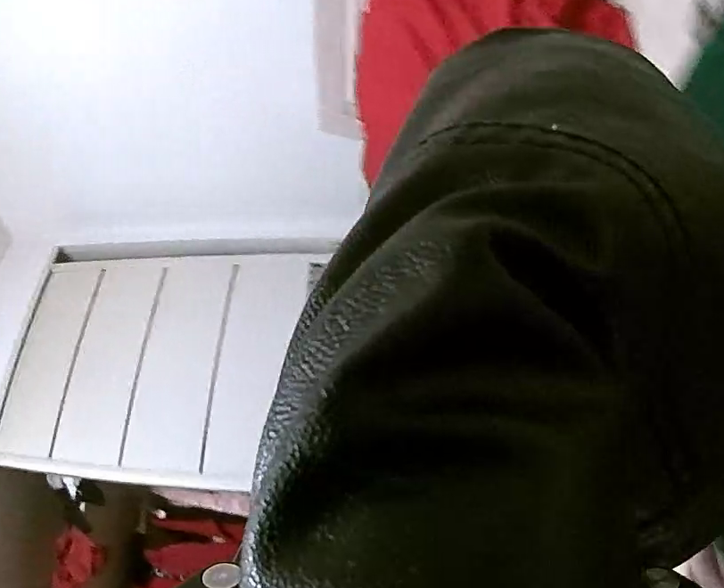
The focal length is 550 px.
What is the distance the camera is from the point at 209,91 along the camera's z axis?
5.667 ft

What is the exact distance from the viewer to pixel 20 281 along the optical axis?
6.963 ft

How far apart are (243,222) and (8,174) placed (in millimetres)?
1093

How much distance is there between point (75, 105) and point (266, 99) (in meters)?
0.739

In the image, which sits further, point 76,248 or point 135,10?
point 76,248

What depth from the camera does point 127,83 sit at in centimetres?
169.2

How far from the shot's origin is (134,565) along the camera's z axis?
1.688 metres

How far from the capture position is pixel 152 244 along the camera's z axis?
225.8 cm

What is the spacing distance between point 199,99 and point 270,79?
0.267 m

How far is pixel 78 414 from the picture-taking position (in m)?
1.795

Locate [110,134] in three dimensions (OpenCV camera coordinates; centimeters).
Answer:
(-95.6, -60.2, 186.1)

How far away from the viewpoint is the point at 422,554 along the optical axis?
6.4cm

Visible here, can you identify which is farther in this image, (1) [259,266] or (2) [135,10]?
(1) [259,266]

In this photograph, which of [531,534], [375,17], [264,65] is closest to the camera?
[531,534]

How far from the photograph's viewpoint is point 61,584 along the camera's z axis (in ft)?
5.036

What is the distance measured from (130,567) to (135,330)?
2.914 ft

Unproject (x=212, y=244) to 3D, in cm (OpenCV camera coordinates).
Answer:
(-62.6, -21.0, 224.3)

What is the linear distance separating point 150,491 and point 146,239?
3.447 ft

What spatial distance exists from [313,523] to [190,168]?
2.093 metres

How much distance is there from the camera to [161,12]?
1483mm

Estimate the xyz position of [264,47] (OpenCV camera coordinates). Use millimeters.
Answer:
(-321, -770, 1589)

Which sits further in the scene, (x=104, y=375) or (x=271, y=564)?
(x=104, y=375)

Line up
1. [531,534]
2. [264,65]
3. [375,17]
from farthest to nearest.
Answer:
1. [264,65]
2. [375,17]
3. [531,534]
